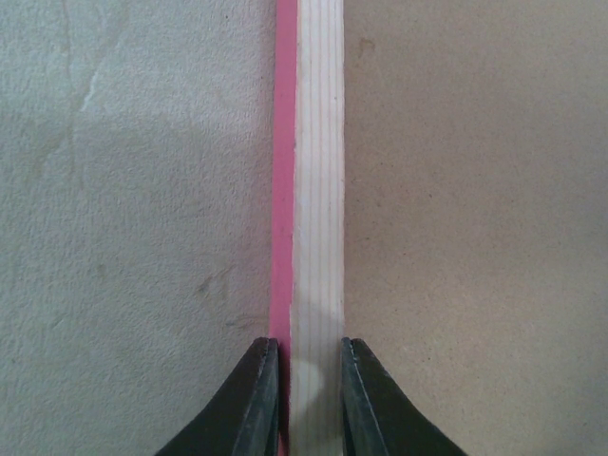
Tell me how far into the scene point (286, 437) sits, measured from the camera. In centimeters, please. It's 8.1 centimeters away.
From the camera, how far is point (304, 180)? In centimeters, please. 9.3 centimeters or so.
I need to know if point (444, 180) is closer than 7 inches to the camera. yes
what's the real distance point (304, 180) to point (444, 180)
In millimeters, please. Around 54 millimeters.
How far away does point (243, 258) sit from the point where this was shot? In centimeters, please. Approximately 10.4 centimeters.
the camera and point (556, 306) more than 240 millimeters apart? no
